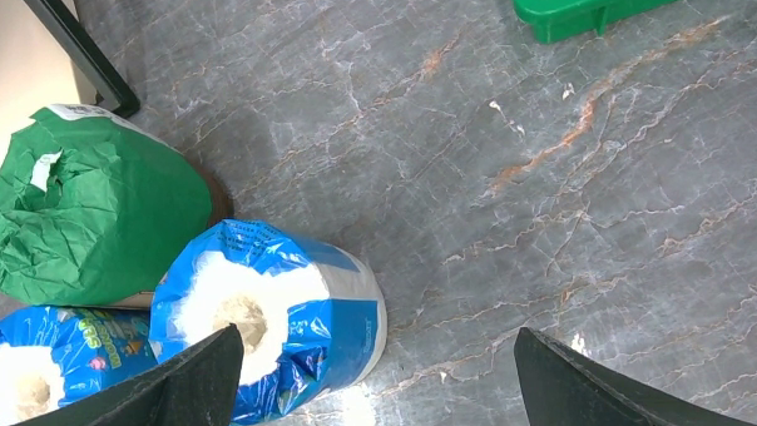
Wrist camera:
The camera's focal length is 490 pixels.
- does the green roll fall within 400 millimetres of gripper tips
True or false?
- true
